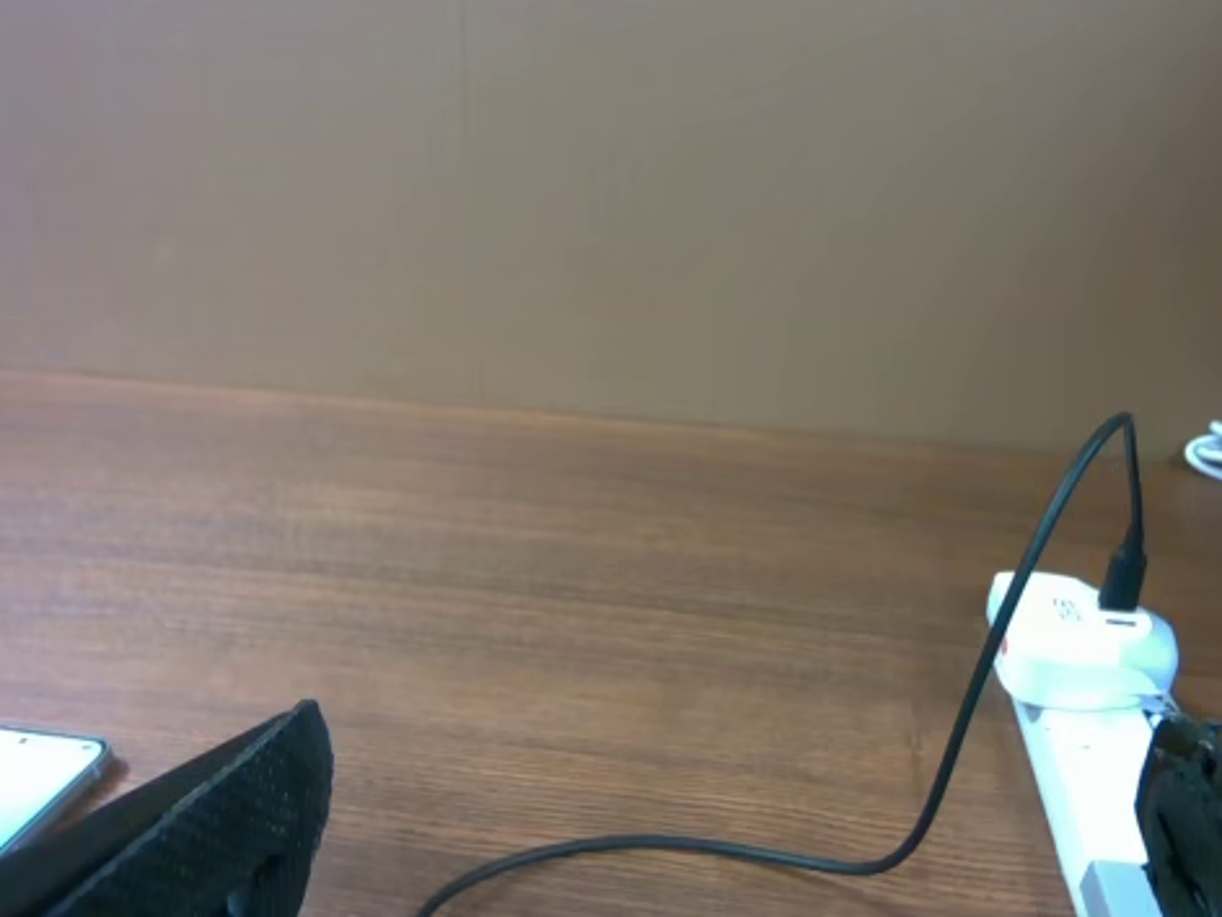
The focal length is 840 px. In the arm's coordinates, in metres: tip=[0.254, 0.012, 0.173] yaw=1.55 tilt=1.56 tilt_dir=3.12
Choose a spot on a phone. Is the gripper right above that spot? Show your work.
Phone: at (1, 775)
Spot straight below the gripper: below the image
Offset right in the image ≈ -0.257 m
Offset up in the image ≈ 0.150 m
Image right, in the arm's axes = (cos(yaw), sin(yaw)) = (cos(1.55), sin(1.55)) = (0.021, 1.000)
Image up, in the arm's axes = (-sin(yaw), cos(yaw)) = (-1.000, 0.021)
Move = offset right · image right + offset up · image up = -0.257 · (0.021, 1.000) + 0.150 · (-1.000, 0.021) = (-0.155, -0.254) m
New position = tip + move = (0.254, 0.012) + (-0.155, -0.254) = (0.099, -0.242) m
Distance to move = √((-0.155)² + (-0.254)²) = 0.298 m
Lined up (within 0.02 m)? 0.298 ≥ 0.02, so no
